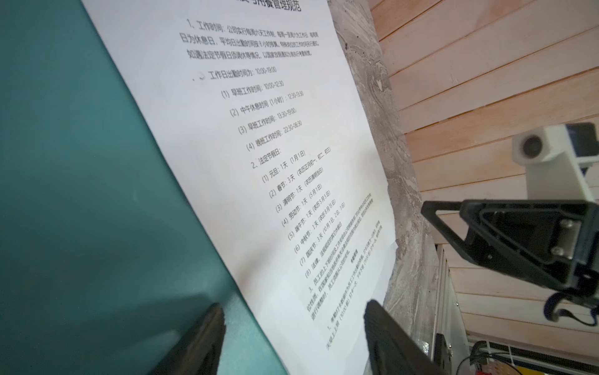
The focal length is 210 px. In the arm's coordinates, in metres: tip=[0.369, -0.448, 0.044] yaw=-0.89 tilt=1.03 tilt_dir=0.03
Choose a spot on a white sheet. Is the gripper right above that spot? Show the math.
White sheet: pixel (259, 146)
Where the gripper would land: (255, 306)
Gap right in the picture ≈ -0.005 m
Gap up in the picture ≈ 0.086 m
Picture right, in the arm's axes = (cos(yaw), sin(yaw)) = (cos(-0.89), sin(-0.89)) = (0.629, -0.777)
Picture up, in the arm's axes = (-sin(yaw), cos(yaw)) = (0.777, 0.629)
Move = gap right * picture right + gap up * picture up = -0.005 * (0.629, -0.777) + 0.086 * (0.777, 0.629) = (0.064, 0.058) m
Goal = tip + move = (0.369, -0.448) + (0.064, 0.058) = (0.433, -0.390) m
Length of the move = sqrt(0.064^2 + 0.058^2) = 0.086 m
Lined up (within 0.02 m)? 0.086 >= 0.02, so no
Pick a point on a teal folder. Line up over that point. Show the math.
Teal folder: pixel (80, 194)
Where the gripper would land: (255, 306)
Gap right in the picture ≈ -0.075 m
Gap up in the picture ≈ 0.042 m
Picture right, in the arm's axes = (cos(yaw), sin(yaw)) = (cos(-0.89), sin(-0.89)) = (0.629, -0.777)
Picture up, in the arm's axes = (-sin(yaw), cos(yaw)) = (0.777, 0.629)
Move = gap right * picture right + gap up * picture up = -0.075 * (0.629, -0.777) + 0.042 * (0.777, 0.629) = (-0.015, 0.085) m
Goal = tip + move = (0.369, -0.448) + (-0.015, 0.085) = (0.354, -0.363) m
Length of the move = sqrt((-0.015)^2 + 0.085^2) = 0.086 m
Lined up to begin with (within 0.02 m)? 0.086 >= 0.02, so no
